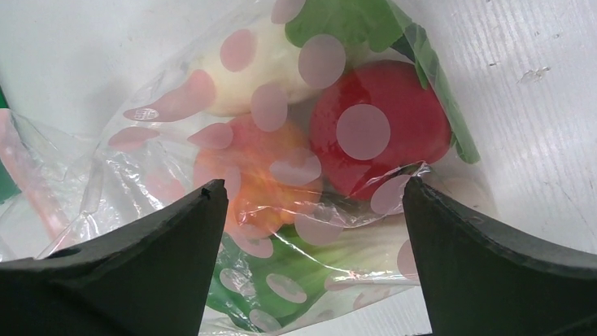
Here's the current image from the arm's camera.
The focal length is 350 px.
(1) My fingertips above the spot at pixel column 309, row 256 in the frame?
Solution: Yes.
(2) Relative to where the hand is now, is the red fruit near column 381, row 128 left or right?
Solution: Right.
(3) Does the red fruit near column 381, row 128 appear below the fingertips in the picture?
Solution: No.
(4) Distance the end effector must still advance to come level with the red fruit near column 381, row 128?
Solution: 3.0 centimetres.
